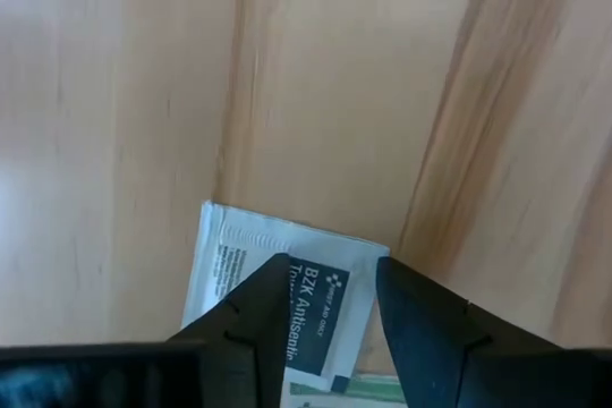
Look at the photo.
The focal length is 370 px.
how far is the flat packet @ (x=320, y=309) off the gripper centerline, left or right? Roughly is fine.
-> 5mm left
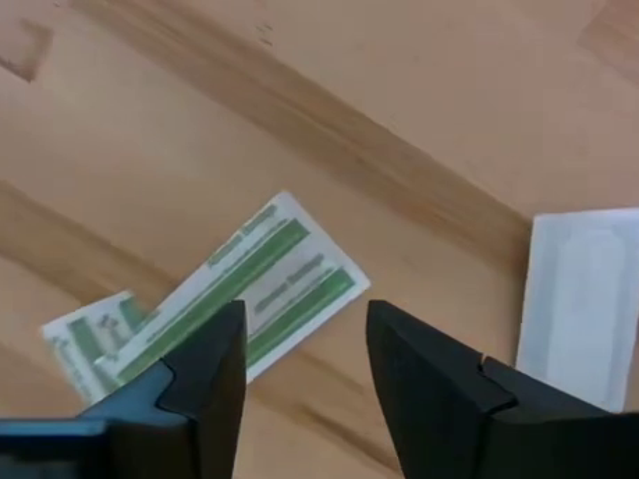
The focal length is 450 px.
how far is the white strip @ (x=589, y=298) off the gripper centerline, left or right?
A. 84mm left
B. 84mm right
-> B.
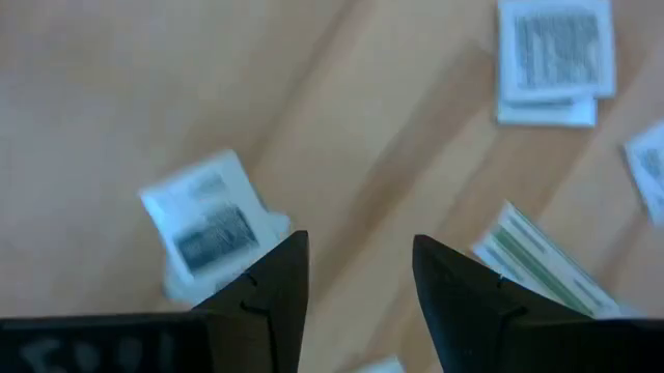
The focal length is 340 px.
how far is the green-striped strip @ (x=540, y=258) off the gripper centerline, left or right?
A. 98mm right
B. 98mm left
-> A.
